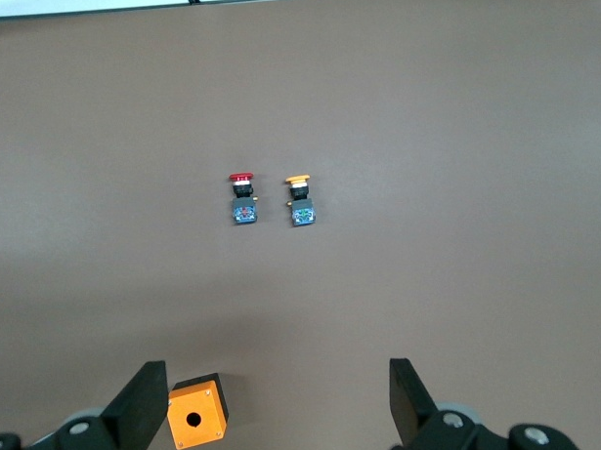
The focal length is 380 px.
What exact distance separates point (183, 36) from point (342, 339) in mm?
559

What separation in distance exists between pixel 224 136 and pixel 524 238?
1.746 ft

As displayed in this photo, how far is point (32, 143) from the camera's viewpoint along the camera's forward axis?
603mm

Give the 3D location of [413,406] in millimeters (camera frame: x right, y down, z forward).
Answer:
(35, 56, 114)

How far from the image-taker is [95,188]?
0.607 metres

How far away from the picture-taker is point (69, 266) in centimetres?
60.7

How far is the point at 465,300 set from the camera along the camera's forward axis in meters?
0.635

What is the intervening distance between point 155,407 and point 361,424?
58.2cm

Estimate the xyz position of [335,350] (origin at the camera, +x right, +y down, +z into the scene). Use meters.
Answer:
(0.059, 0.210, 0.627)

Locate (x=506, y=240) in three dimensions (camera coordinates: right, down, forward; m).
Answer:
(0.350, 0.027, 0.636)

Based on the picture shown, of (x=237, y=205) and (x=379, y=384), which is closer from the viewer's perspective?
(x=237, y=205)

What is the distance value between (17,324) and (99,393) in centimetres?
17.2

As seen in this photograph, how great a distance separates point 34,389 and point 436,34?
0.878 m

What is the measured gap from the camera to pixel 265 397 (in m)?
0.623

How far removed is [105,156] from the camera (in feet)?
1.992

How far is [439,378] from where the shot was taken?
63.5cm

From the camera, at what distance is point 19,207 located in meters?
0.603

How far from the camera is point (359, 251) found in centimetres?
62.6

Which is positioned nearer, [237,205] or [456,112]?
[237,205]

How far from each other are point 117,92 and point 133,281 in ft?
1.004
